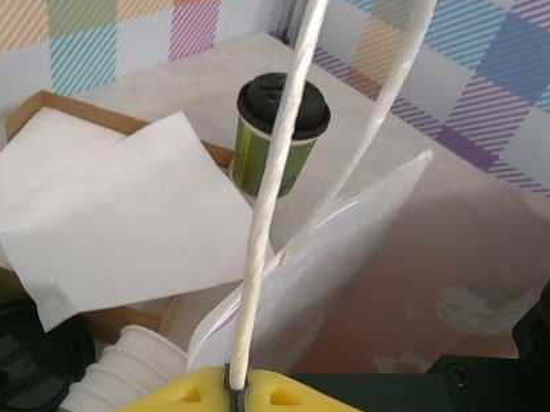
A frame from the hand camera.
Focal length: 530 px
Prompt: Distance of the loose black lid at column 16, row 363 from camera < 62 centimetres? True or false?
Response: True

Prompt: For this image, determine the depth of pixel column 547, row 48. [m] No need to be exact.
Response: 0.66 metres or so.

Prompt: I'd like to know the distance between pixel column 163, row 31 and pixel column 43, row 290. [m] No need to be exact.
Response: About 0.43 metres.

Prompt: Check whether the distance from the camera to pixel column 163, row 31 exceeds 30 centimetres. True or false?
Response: True

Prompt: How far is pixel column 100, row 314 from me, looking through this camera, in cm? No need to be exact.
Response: About 37 centimetres from the camera.

